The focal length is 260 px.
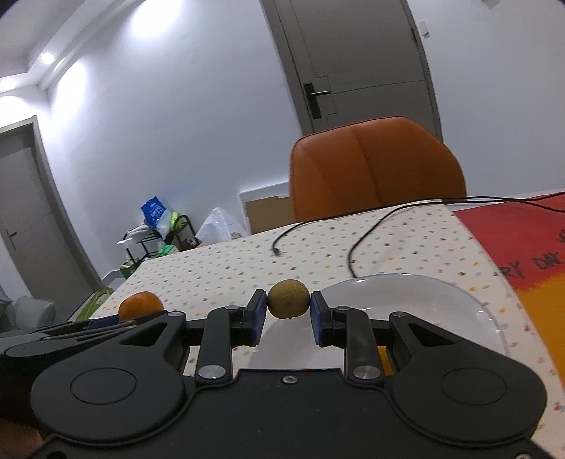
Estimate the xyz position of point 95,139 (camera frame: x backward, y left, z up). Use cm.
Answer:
(-174.2, 171.8, 82.6)

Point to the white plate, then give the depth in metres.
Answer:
[459, 300], 0.197 metres

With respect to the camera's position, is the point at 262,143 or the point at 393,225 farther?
the point at 262,143

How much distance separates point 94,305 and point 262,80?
8.172ft

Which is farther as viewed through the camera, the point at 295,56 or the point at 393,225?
the point at 295,56

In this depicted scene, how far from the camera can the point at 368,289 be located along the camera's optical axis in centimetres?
25.5

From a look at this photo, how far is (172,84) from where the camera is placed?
150.0 cm

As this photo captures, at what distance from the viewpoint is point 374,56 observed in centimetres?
127.8

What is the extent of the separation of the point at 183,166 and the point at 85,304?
1.89 m

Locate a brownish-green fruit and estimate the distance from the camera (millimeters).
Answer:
(288,298), 135 millimeters

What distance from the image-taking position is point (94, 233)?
2201 millimetres

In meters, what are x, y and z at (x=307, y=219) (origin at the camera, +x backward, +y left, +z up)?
(-0.551, -0.035, 0.028)

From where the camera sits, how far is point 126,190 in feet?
6.31

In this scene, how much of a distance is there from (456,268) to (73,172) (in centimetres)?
296.7

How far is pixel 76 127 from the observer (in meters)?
1.71

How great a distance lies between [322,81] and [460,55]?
83.6cm

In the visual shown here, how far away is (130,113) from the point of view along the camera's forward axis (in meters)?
1.62

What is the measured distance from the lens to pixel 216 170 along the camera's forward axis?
1.75 meters

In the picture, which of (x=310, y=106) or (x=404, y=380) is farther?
(x=310, y=106)
